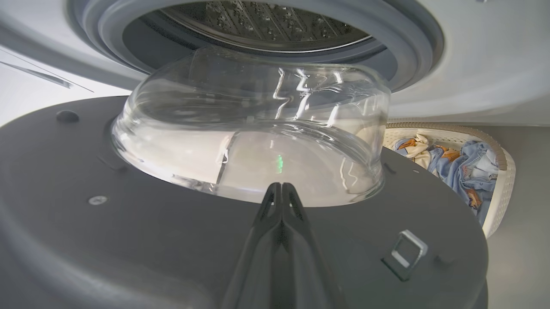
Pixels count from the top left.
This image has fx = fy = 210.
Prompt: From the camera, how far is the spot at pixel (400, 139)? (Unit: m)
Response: Its depth is about 0.483 m.

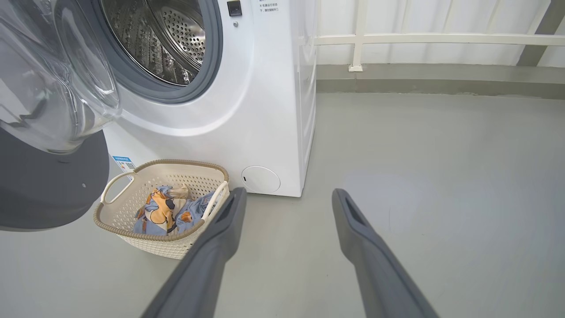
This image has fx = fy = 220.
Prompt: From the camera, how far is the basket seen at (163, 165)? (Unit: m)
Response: Its depth is about 0.595 m.

